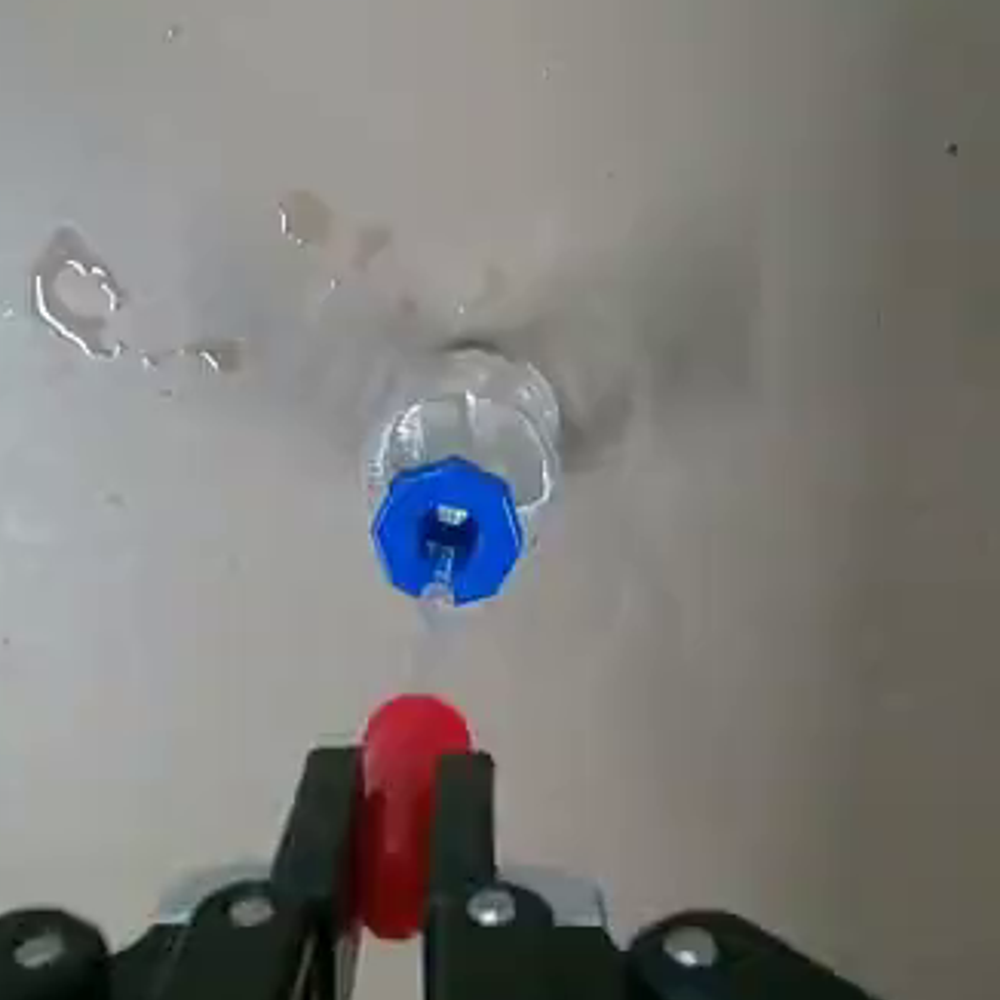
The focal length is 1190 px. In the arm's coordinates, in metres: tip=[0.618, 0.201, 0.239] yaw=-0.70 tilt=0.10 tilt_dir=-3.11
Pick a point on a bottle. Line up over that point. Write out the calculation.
Bottle: pixel (461, 464)
Spot straight below the gripper: (476, 523)
Offset right in the picture ≈ -0.004 m
Offset up in the picture ≈ 0.014 m
Picture right, in the arm's axes = (cos(yaw), sin(yaw)) = (cos(-0.70), sin(-0.70)) = (0.765, -0.644)
Picture up, in the arm's axes = (-sin(yaw), cos(yaw)) = (0.644, 0.765)
Move = offset right × picture right + offset up × picture up = -0.004 × (0.765, -0.644) + 0.014 × (0.644, 0.765) = (0.006, 0.013) m
Goal = tip + move = (0.618, 0.201) + (0.006, 0.013) = (0.624, 0.214) m
Length of the move = √(0.006² + 0.013²) = 0.014 m
Lined up to begin with (within 0.02 m)? 0.014 < 0.02, so yes
